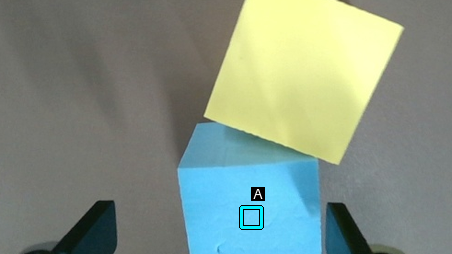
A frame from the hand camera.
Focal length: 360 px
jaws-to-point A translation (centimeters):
1.4 to the right, 0.8 up, 1.2 back
